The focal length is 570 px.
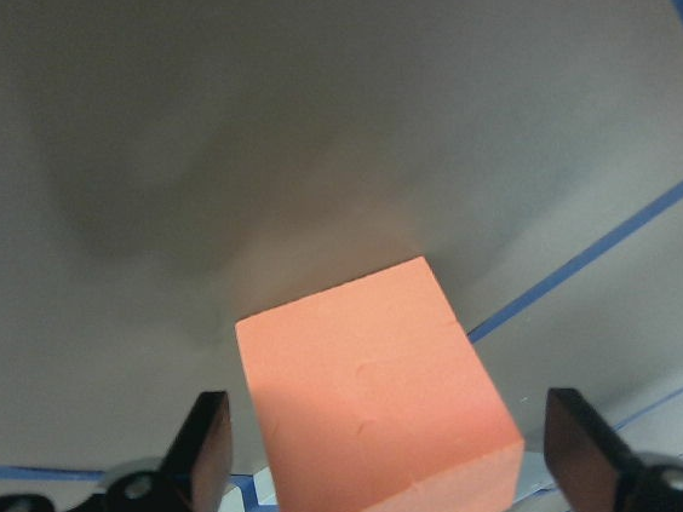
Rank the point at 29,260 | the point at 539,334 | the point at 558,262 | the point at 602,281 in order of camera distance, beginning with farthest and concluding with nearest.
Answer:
the point at 539,334
the point at 602,281
the point at 558,262
the point at 29,260

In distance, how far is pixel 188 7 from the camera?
0.325 ft

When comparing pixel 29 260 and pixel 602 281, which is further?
pixel 602 281

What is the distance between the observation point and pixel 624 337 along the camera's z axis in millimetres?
275

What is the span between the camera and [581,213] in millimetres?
182

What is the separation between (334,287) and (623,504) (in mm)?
97

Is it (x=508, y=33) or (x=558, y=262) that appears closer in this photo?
(x=508, y=33)

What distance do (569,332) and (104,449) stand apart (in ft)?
0.656

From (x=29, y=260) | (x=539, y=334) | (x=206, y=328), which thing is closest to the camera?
(x=29, y=260)

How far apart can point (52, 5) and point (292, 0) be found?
40 mm

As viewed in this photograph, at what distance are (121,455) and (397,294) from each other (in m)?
0.134

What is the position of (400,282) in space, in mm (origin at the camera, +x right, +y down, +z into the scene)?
(18, 8, 169)

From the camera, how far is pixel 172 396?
0.198 m

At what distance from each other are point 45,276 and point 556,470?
0.134 m

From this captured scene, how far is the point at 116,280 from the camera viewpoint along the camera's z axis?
14.6 cm

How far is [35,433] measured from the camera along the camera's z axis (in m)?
0.192

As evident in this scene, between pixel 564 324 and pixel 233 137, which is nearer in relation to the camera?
pixel 233 137

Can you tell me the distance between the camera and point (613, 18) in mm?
126

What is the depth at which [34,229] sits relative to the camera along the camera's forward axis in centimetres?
12.6

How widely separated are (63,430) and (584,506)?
166 mm

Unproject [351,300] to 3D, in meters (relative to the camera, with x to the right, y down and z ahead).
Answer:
(0.003, 0.013, 0.168)

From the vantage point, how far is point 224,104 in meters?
0.116

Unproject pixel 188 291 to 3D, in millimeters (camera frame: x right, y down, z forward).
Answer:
(-42, 10, 157)
